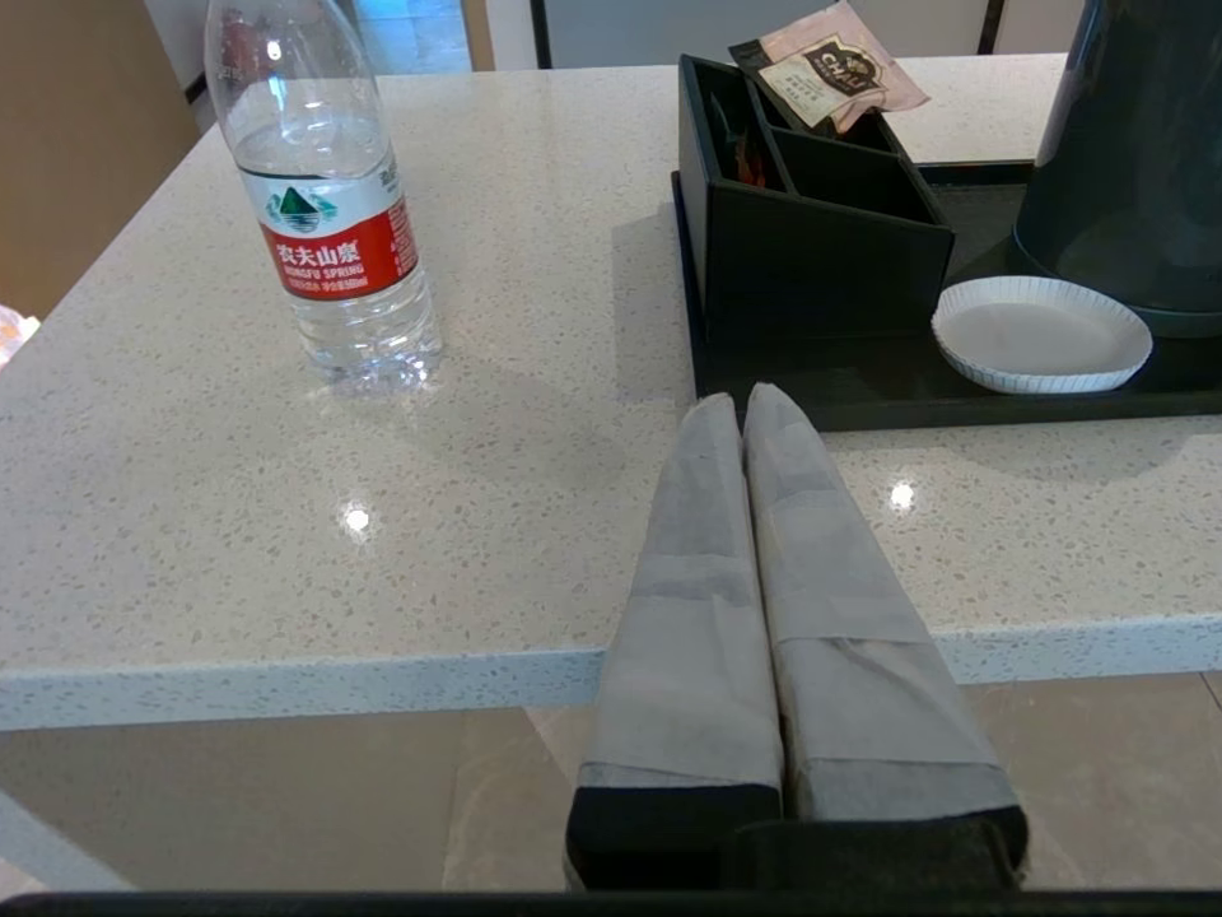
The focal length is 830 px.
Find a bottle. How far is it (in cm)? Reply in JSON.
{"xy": [287, 65], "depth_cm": 27.3}
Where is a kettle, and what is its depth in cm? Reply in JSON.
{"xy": [1220, 97], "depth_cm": 34.9}
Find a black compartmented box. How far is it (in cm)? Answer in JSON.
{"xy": [824, 256], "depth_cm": 37.4}
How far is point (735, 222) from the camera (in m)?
0.36
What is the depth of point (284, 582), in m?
0.33
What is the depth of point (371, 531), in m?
0.34
